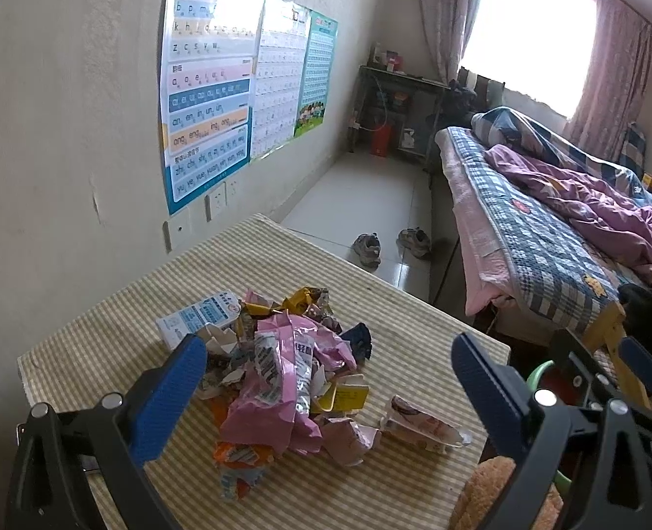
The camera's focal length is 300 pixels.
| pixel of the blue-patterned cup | blue-patterned cup not visible |
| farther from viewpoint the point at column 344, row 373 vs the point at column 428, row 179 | the point at column 428, row 179 |
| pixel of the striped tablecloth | column 323, row 507 |
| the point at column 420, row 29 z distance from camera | 1.92 m |
